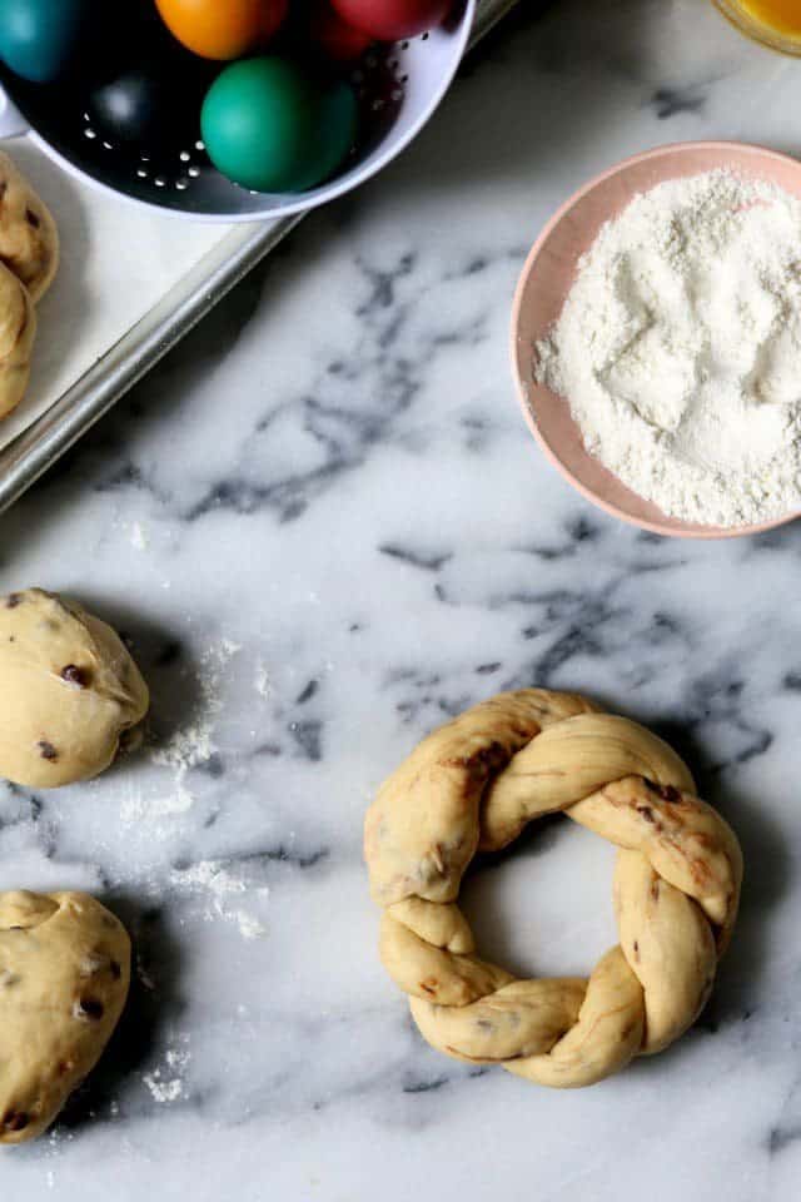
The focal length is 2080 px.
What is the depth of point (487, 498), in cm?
76.8
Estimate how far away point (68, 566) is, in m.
0.77
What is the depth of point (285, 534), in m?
0.77
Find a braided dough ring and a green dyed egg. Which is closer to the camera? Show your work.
Braided dough ring: pixel (488, 816), depth: about 74.1 cm
Green dyed egg: pixel (277, 125), depth: about 66.7 cm
Comparison: 66.7 < 74.1
Closer: green dyed egg
